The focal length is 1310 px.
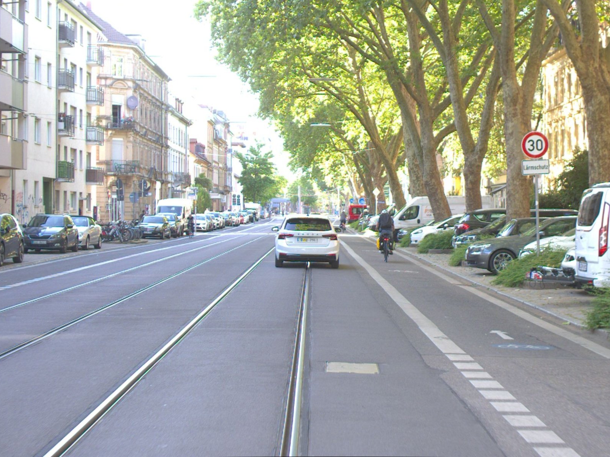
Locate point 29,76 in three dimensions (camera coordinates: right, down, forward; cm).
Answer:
(-1406, -771, 6685)

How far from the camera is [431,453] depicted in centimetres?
830

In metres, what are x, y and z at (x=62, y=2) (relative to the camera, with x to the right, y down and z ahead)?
(-14.00, -13.00, 75.61)

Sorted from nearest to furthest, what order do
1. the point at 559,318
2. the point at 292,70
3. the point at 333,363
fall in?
1. the point at 333,363
2. the point at 559,318
3. the point at 292,70

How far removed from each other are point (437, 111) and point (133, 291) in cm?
3740

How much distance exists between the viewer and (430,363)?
1321 centimetres

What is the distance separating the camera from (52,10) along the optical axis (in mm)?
72801

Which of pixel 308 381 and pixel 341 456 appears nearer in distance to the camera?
pixel 341 456

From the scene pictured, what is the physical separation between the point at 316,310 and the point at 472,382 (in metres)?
7.59

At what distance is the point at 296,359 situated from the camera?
1323cm

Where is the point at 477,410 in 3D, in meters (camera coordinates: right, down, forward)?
(1.34, 1.41, 10.16)

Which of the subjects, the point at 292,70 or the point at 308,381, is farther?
the point at 292,70

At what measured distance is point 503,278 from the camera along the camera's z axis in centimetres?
2867

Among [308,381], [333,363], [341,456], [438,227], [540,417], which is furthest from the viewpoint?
[438,227]

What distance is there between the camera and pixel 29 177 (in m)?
67.2

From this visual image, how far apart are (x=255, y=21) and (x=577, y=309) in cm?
4408

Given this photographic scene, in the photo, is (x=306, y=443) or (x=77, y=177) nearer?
(x=306, y=443)

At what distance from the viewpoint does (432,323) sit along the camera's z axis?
18.0m

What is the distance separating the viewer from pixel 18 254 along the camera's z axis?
38.9 metres

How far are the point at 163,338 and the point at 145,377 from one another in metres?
3.70

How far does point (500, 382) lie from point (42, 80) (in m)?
61.2

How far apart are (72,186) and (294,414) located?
233ft

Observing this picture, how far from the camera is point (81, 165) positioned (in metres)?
78.1
